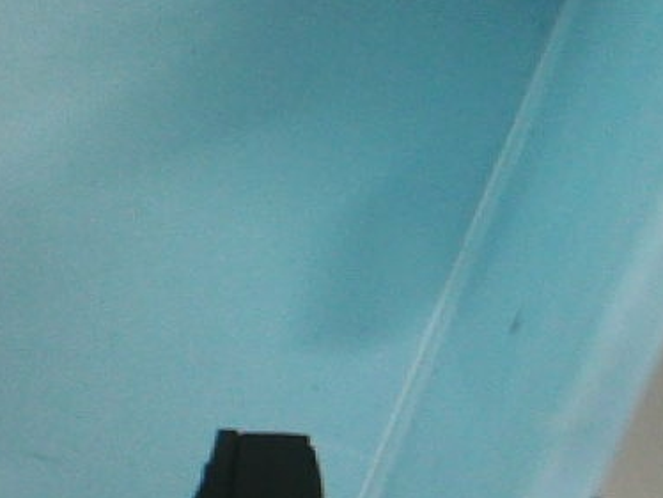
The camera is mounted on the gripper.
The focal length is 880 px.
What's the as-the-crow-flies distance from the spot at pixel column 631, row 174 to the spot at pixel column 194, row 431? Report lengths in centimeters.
13.1

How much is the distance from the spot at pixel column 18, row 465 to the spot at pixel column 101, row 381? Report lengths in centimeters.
2.6

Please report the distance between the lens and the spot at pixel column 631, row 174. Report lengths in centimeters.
9.7

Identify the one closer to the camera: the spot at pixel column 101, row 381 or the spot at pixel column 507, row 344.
spot at pixel column 507, row 344

